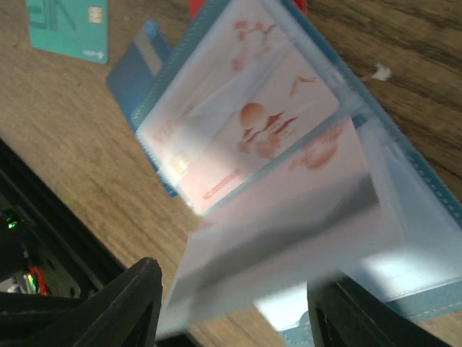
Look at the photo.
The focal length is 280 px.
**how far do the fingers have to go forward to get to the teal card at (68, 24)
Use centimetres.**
About 13.1 cm, forward only.

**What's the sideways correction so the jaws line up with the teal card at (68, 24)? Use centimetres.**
Should be 10.8 cm to the left.

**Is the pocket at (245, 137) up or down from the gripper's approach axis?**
For pointing at the pocket at (245, 137), the required vertical shift in the tool frame is up.

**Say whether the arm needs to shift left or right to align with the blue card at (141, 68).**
Looks like left.

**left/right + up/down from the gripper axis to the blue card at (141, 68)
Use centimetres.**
The gripper should go 5.2 cm to the left and 5.8 cm up.

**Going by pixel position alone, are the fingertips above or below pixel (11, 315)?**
In the image, the fingertips are above pixel (11, 315).

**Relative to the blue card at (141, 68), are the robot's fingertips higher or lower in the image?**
In the image, the robot's fingertips appear lower than the blue card at (141, 68).

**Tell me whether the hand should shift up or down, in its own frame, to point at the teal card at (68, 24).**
In the tool frame, the vertical direction toward the teal card at (68, 24) is up.

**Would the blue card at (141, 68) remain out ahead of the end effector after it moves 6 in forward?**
No.

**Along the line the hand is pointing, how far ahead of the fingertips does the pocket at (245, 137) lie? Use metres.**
That'd be 0.044 m.

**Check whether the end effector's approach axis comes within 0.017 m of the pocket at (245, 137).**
No.

